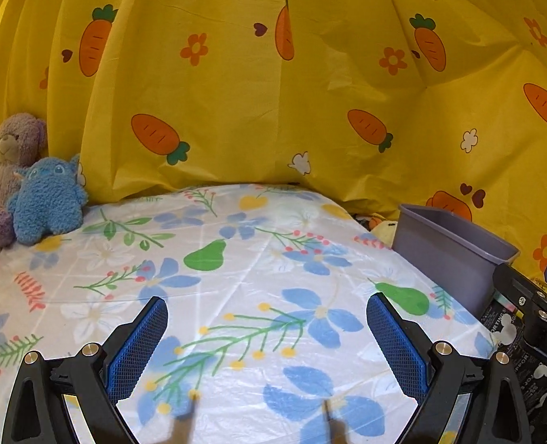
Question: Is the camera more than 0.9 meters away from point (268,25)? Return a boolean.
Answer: false

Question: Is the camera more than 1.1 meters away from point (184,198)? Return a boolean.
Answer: false

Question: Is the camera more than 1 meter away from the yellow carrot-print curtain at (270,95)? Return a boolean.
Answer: false

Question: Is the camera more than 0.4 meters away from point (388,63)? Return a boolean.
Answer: true

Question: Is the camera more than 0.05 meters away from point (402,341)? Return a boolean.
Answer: true

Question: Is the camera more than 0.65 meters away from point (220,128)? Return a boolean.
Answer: false

